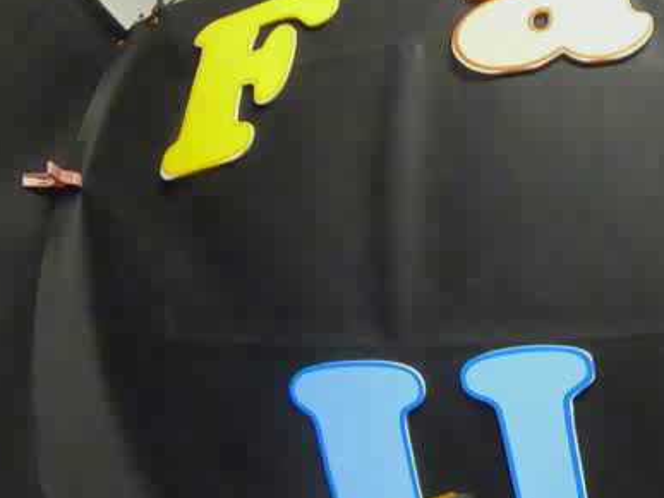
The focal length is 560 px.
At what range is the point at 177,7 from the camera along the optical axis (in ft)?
2.906

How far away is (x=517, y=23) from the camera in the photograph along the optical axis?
521 millimetres

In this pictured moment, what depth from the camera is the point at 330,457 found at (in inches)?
21.48

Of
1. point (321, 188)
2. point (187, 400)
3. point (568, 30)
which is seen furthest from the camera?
point (187, 400)

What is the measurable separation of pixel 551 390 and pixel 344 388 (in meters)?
0.206

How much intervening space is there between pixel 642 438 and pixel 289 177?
46.9cm

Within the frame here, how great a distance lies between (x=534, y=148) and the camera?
0.477 metres

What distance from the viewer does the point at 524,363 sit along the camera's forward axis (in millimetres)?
451

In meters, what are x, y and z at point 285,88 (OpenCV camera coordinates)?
(-0.070, -0.214, 0.658)

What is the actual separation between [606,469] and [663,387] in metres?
0.102

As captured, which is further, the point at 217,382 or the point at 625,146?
the point at 217,382

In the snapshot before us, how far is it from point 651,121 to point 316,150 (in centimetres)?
35.3

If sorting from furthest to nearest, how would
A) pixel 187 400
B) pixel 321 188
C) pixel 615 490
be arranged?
pixel 187 400 > pixel 321 188 > pixel 615 490

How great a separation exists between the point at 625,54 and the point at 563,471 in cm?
45.8

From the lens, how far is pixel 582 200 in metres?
0.445

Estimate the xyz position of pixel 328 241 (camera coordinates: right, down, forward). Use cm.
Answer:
(-0.4, -0.9, 57.4)

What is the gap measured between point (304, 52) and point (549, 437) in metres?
0.565

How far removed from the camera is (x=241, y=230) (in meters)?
0.638

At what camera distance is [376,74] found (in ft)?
1.952

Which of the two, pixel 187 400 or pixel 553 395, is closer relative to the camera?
pixel 553 395

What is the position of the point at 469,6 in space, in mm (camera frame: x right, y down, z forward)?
(130, -313, 563)

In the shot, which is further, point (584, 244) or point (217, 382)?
point (217, 382)

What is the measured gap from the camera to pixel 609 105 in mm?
446
